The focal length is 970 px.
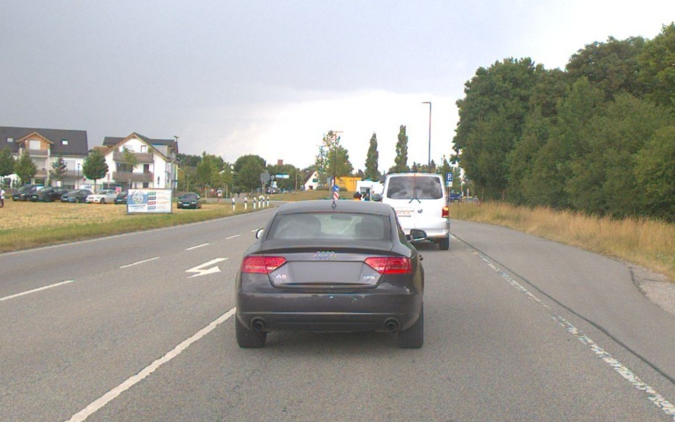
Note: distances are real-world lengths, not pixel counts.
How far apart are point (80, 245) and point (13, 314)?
16209 mm

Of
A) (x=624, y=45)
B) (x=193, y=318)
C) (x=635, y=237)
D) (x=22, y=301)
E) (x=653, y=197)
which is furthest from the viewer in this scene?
(x=624, y=45)

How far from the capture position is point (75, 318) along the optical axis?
1205 centimetres

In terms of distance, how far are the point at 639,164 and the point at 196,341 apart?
35147 mm

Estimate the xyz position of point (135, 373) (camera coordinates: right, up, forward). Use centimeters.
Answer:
(-168, -130, 836)

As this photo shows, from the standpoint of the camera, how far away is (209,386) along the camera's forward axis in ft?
25.4

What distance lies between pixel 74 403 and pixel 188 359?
73.8 inches

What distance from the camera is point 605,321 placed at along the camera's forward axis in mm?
11438

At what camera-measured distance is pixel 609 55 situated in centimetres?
7138

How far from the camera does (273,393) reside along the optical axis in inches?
298

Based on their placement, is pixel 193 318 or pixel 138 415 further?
pixel 193 318

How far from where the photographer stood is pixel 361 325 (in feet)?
28.1

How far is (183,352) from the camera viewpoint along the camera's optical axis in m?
9.41

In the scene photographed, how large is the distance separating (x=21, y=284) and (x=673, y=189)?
28019 millimetres

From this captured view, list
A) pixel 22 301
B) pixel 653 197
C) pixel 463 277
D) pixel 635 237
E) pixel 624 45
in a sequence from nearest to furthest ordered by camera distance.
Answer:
pixel 22 301 < pixel 463 277 < pixel 635 237 < pixel 653 197 < pixel 624 45

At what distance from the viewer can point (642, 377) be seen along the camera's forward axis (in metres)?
7.96

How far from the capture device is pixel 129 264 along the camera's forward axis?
69.2 feet

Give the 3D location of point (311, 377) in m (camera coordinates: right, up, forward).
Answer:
(-0.21, -1.31, 8.13)

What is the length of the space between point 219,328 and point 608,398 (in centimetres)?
517

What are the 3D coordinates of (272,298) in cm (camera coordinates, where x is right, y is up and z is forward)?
(-56, -73, 862)

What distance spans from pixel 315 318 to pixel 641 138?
36.6 m

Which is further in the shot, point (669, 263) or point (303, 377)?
point (669, 263)

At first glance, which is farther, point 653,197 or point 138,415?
point 653,197
